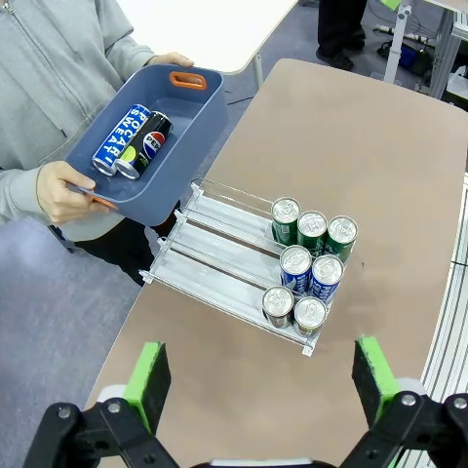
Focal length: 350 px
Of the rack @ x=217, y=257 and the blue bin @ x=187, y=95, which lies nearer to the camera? The blue bin is closer.
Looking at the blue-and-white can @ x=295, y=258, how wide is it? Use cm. About 4.6 cm, judging by the image.
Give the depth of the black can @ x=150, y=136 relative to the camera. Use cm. Estimated at 55.4 cm.
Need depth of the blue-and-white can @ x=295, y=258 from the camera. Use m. Roughly 0.569 m from the viewpoint.
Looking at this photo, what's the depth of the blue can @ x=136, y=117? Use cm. Depth: 57.2 cm.
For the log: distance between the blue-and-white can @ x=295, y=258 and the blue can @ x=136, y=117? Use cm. Close to 37.3 cm.
